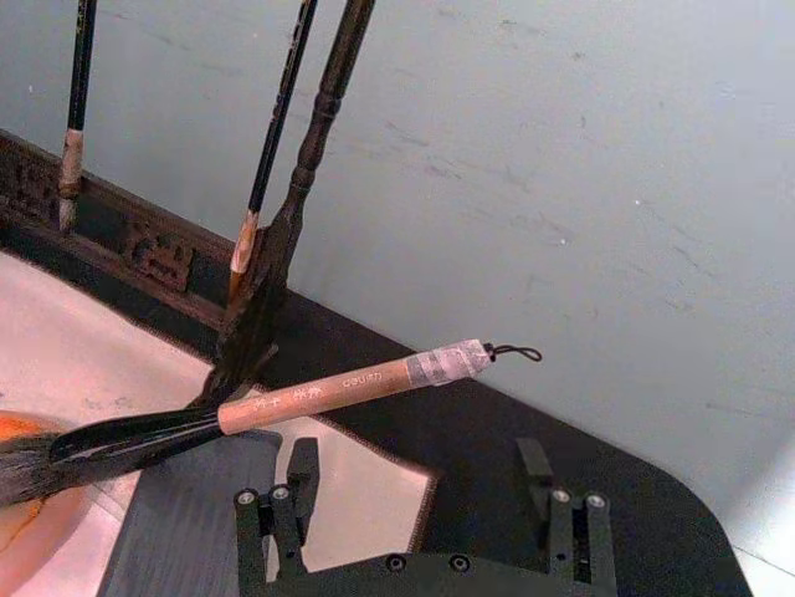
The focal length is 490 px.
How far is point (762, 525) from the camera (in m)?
0.46
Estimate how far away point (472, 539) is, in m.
0.31
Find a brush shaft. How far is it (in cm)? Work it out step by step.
Position in the image: (462, 360)
Edges: (219, 424), (487, 354)
Size in the image = sqrt((487 - 219)^2 + (424 - 354)^2) = 277 px
Real size ≈ 11.5 cm
Depth = focal length * real size / size in the image = 490 * 11.5 / 277 = 20.3 cm
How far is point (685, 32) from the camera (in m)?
0.34
